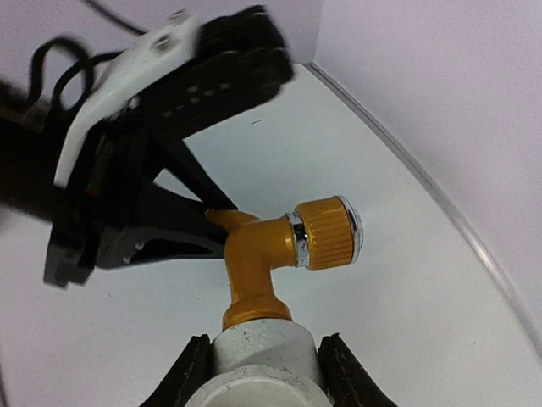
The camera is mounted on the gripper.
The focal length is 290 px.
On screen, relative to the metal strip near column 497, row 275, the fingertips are lower.
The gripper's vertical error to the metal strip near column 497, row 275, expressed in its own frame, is 5.6 inches down.
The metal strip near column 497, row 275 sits 15.7 inches from the gripper's fingertips.
